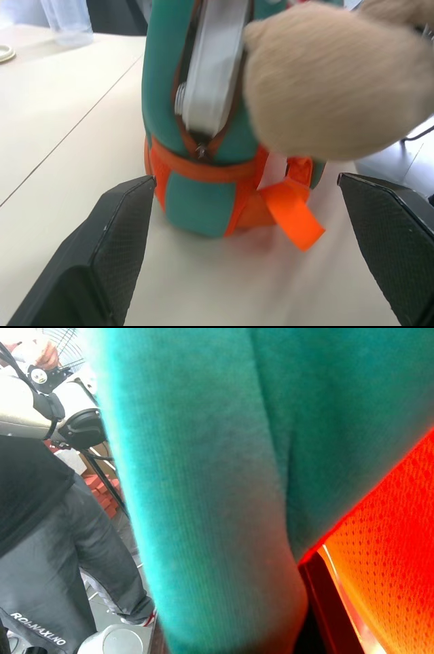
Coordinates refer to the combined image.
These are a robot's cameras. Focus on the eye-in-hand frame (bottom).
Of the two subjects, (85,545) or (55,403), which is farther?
(85,545)

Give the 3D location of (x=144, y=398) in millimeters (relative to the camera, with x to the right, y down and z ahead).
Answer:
(-12, -16, 45)

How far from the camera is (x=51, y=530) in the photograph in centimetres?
60.4

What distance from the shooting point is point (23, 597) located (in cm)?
58.1

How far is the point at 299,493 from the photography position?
5.8cm

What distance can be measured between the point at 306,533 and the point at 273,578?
13 mm

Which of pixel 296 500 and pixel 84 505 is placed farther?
pixel 84 505

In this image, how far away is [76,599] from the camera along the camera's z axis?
66.3 cm

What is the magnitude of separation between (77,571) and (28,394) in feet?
1.714

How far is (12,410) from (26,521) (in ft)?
1.229

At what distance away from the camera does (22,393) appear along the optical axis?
0.908ft

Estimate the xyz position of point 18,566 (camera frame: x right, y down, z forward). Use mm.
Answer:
(-414, 160, 557)

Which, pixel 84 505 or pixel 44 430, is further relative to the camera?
pixel 84 505

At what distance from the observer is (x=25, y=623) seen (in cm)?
60.4

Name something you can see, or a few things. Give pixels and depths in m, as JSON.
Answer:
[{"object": "teal strap", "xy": [204, 498], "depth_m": 0.048}, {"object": "person", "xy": [40, 532], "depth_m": 0.582}]

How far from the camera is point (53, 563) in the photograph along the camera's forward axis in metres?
0.609

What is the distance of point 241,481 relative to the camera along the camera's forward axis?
0.162 feet

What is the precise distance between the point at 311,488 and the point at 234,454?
0.021 meters
